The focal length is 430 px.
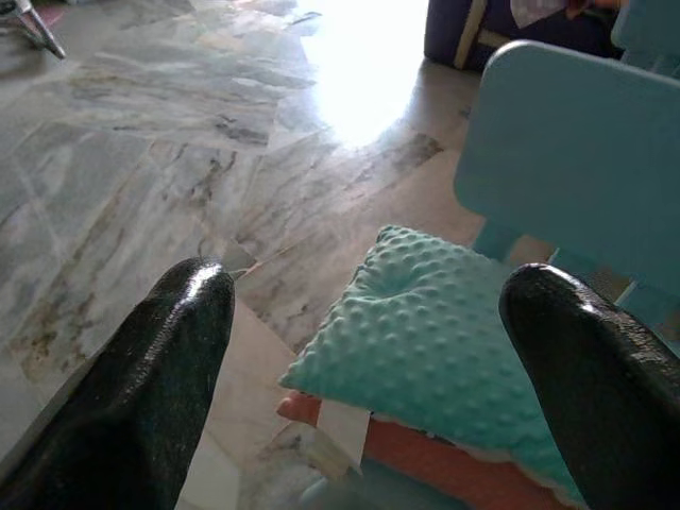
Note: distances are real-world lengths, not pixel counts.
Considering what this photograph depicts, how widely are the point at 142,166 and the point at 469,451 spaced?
1102 millimetres

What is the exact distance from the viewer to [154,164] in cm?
118.2

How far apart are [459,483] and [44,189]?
3.747 feet

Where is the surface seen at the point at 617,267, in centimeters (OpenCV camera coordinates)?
(30.8, 1.5, 48.1)

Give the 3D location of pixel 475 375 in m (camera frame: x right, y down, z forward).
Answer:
(0.118, 0.108, 0.385)

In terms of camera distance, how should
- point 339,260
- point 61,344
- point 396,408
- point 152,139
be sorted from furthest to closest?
point 152,139
point 339,260
point 61,344
point 396,408

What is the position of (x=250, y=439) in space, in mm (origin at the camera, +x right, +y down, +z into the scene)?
(-165, 331, 769)

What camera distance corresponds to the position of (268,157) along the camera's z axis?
1.27m

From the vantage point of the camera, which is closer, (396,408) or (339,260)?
(396,408)

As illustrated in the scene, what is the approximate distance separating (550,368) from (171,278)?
0.08m

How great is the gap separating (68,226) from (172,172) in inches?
11.40

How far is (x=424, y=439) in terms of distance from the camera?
40.2 centimetres

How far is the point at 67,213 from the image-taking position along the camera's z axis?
1030 millimetres

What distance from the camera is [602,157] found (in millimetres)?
434

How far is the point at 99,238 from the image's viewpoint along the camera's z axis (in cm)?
99.4

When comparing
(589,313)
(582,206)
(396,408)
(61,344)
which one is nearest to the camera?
(589,313)

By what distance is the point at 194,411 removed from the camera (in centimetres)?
7.8

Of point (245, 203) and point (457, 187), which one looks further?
point (245, 203)

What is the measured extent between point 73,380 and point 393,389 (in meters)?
0.35

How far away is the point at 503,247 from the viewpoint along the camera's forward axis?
53.1 centimetres

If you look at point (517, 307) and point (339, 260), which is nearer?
point (517, 307)

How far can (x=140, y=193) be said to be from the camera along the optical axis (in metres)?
1.10
